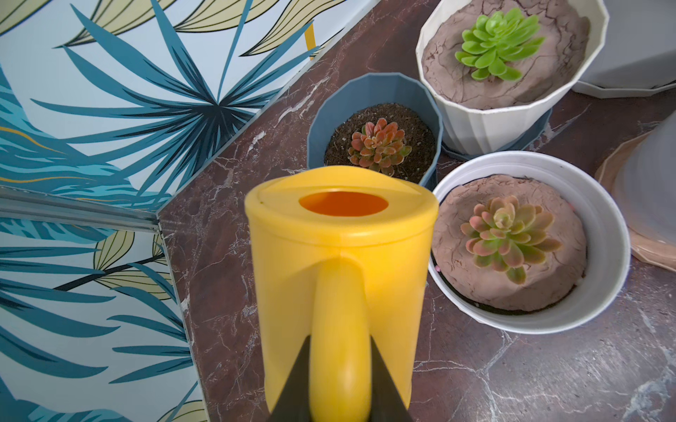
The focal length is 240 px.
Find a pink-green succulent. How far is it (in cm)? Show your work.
Pixel: (379, 150)
Opposite edges: (352, 136), (408, 153)
Span in the image = √((408 − 352)² + (153 − 136)²) = 59 px
Actual span ≈ 6.2 cm
Distance from the camera = focal length × actual span / span in the image = 240 × 6.2 / 59 = 25.2 cm
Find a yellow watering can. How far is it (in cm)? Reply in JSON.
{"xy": [341, 223], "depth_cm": 8.3}
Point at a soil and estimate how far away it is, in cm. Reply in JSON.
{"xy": [419, 136], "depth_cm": 25.1}
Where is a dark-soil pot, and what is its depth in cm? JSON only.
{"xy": [371, 90], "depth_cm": 25.8}
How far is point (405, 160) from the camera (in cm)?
25.0
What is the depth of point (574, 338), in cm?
24.6
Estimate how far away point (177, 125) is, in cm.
43.0
